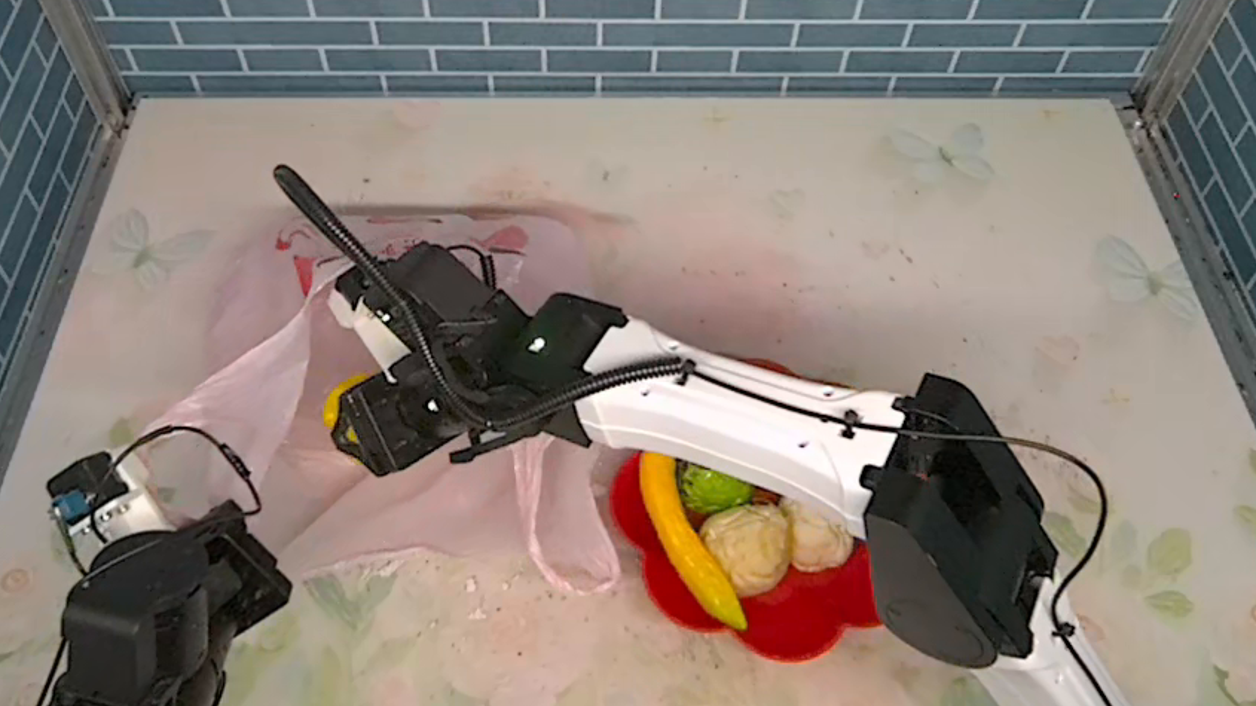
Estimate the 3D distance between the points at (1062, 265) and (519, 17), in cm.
61.6
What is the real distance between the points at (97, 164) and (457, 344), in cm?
75.2
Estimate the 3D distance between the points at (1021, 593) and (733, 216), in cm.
60.7
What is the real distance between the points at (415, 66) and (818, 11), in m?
0.451
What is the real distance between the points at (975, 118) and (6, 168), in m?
1.013
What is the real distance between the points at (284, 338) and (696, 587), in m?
0.359
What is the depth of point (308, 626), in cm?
86.4
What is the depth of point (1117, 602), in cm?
88.3
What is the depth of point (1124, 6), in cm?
118.0
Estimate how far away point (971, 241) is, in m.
1.127
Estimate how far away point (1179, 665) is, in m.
0.857
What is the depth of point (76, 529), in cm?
63.7
